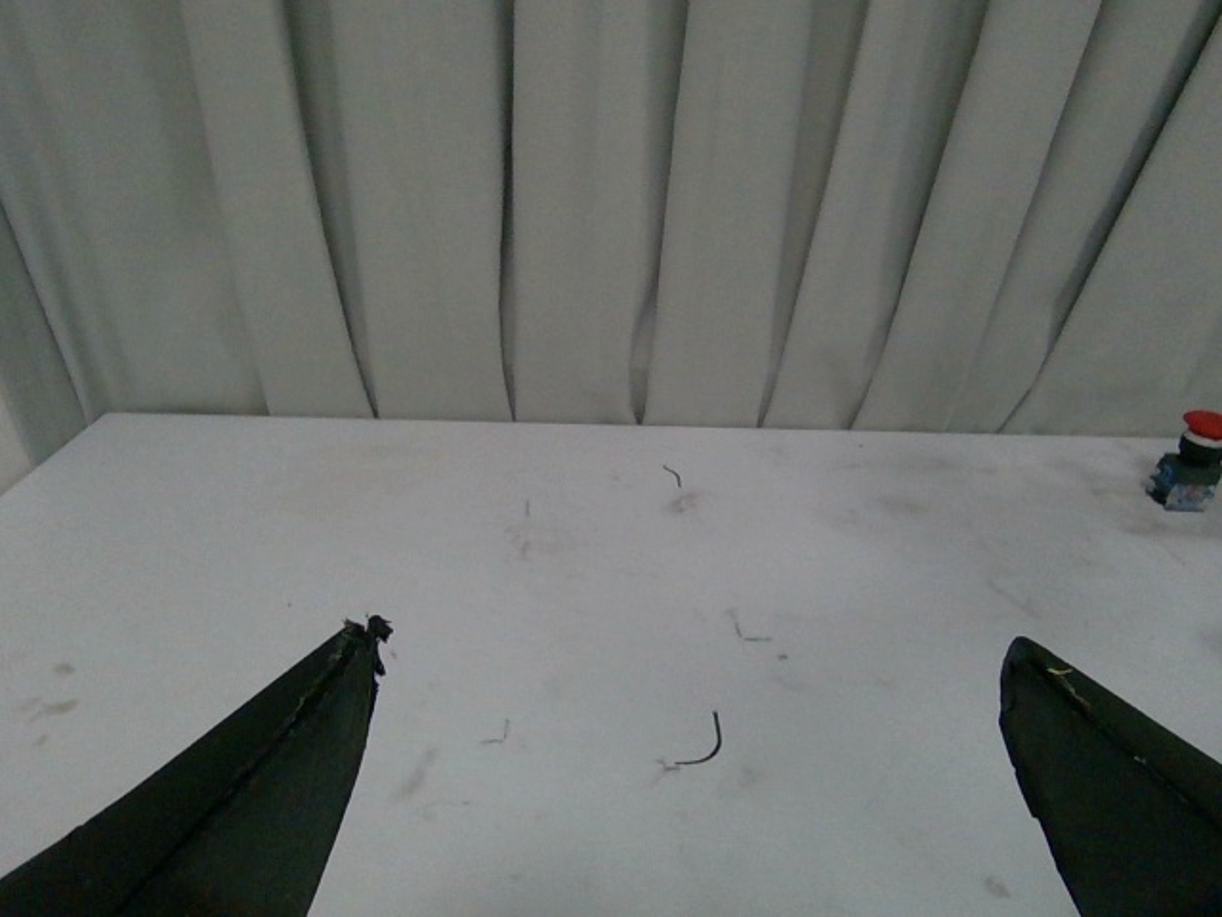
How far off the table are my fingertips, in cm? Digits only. 25.8
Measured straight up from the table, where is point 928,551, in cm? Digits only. 0.0
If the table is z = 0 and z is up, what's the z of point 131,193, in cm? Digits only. 20.1
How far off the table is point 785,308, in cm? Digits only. 12.3
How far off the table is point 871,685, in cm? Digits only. 0.0
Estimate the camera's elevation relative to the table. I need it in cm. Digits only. 32.9
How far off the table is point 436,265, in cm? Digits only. 15.3
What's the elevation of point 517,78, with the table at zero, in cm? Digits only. 28.7
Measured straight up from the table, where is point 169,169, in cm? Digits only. 21.8
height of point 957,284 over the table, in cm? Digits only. 15.4
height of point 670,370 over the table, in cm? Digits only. 6.4
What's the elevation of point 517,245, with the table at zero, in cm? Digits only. 17.0
